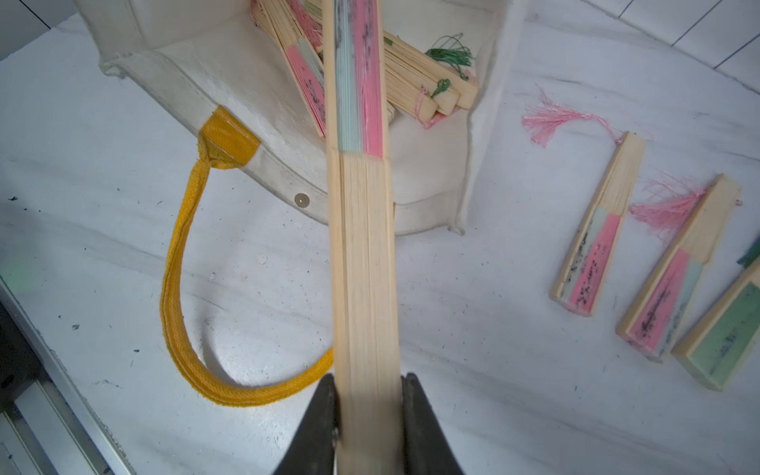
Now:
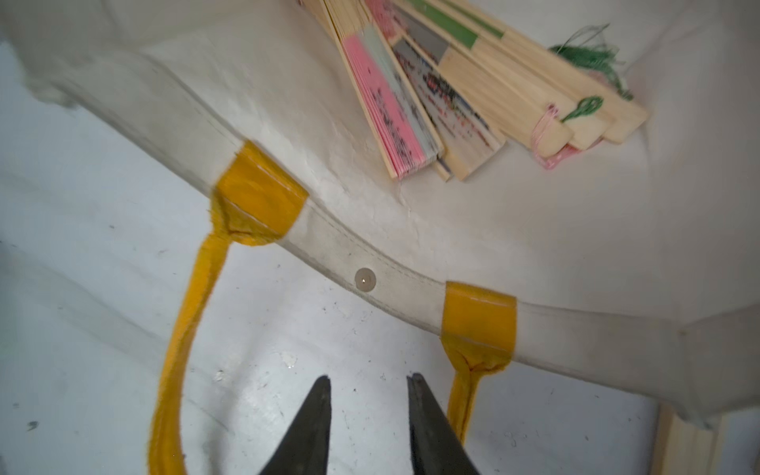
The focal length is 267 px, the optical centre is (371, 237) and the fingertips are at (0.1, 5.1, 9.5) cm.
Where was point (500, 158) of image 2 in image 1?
[396, 123]
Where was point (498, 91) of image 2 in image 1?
[390, 79]
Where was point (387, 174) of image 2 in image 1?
[317, 135]
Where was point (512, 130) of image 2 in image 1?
[401, 104]
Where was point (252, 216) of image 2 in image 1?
[224, 150]
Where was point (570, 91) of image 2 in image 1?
[433, 76]
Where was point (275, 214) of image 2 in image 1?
[239, 151]
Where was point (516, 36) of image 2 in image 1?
[400, 43]
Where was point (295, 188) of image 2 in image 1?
[251, 137]
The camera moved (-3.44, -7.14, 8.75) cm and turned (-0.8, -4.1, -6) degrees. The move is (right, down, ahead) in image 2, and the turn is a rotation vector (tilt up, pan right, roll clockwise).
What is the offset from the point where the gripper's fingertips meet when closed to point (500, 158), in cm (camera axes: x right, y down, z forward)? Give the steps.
In image 1: (396, 123)
Lens distortion: small
Without the rotation = (396, 123) rotated by (0.8, 4.1, 6) degrees = (428, 122)
Parallax in x = 428 − 500 = -72 px
Pixels from centre = 428 − 371 = 57 px
Depth = (focal length × move right − pixels from centre × move ahead) / parallax = (267 × (-3.44) − 57 × 8.75) / (-72) = (-918.48 − 498.75) / (-72) = -1417.23 / (-72) = 19.7 cm
Right of the camera ≈ 9.6 cm
Down from the camera ≈ -5.5 cm
Offset = (right, down, depth) − fingertips = (9.6, -5.5, 19.7) − (0.1, 5.1, 9.5) = (9.5, -10.6, 10.2) cm
Is that point where the fingertips would close? no
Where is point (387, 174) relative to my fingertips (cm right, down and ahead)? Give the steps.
In image 1: (317, 135)
Lens distortion: small, but non-square pixels can throw off triangulation
Estimated depth ≈ 17.5 cm
Right of the camera ≈ 1.0 cm
Down from the camera ≈ -3.8 cm
Offset = (right, down, depth) − fingertips = (1.0, -3.8, 17.5) − (0.1, 5.1, 9.5) = (0.9, -8.9, 8.0) cm
Is that point where the fingertips would close? no
